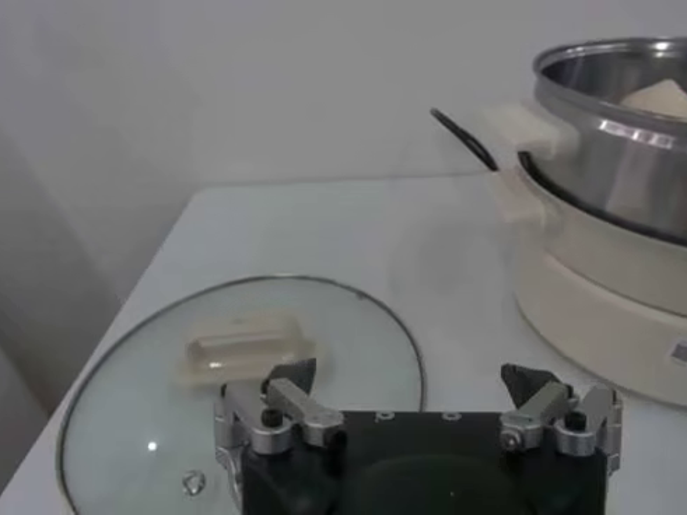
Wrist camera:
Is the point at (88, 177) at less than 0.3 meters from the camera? no
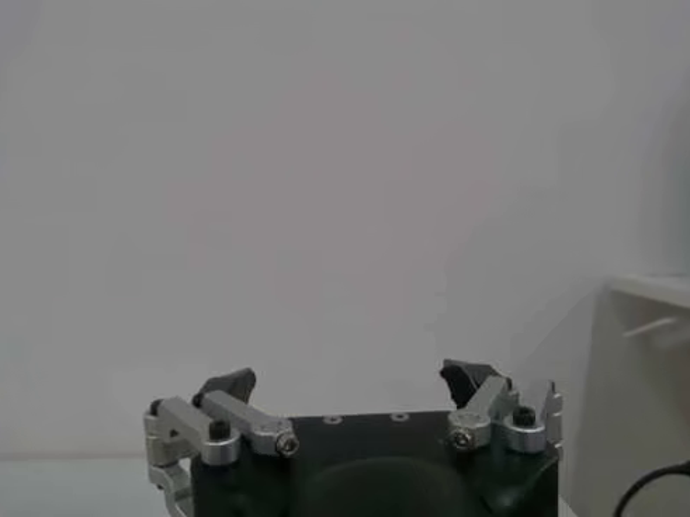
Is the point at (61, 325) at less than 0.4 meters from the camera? no
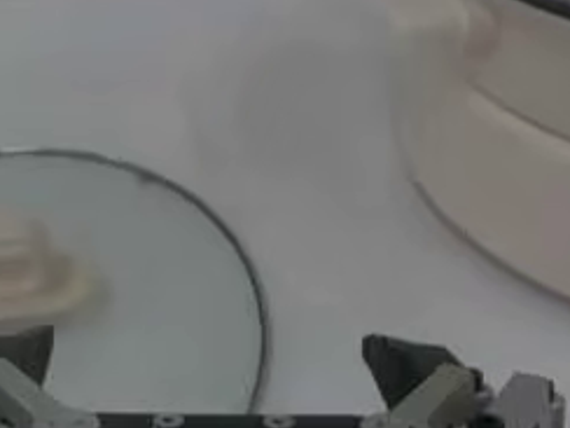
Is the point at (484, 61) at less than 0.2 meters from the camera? no
